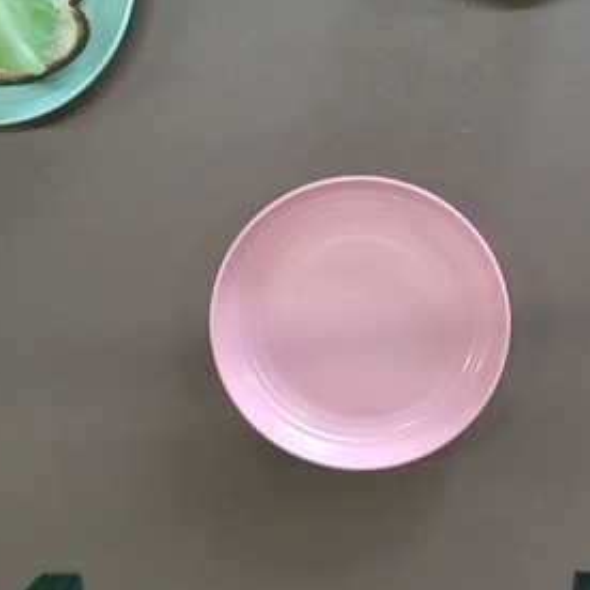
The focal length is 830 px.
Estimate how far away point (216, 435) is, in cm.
58.2
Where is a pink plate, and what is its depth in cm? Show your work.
Position in the image: (360, 306)
Edge pixels: (210, 323), (509, 323)
Size in the image = 509 − 210 = 299 px
True size ≈ 19.8 cm
Depth = focal length × true size ÷ size in the image = 830 × 19.8 ÷ 299 = 55.0 cm
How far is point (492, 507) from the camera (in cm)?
58.8
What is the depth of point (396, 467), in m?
0.562
